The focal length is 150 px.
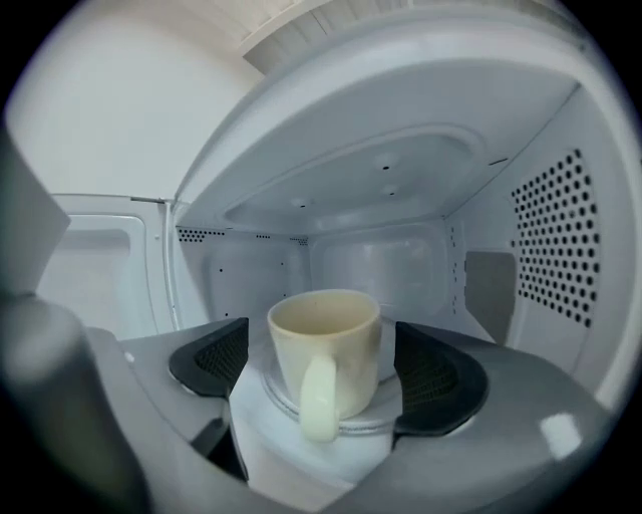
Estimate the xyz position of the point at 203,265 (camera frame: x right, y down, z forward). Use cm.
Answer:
(-14.0, 1.4, 15.4)

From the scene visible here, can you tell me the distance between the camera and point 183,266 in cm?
13.1

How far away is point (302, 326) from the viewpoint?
9.5 cm

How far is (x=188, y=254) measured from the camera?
0.449 ft

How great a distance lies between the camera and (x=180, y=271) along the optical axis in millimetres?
128

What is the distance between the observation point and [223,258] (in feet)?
0.59

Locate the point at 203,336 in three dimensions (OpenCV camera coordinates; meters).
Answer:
(-0.052, 0.036, 0.052)

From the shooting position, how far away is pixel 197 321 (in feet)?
0.46

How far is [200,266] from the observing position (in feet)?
0.49

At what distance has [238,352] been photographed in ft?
0.22

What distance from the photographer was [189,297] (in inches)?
5.33

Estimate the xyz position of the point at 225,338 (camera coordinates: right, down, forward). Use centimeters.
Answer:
(-4.4, 3.9, 5.8)
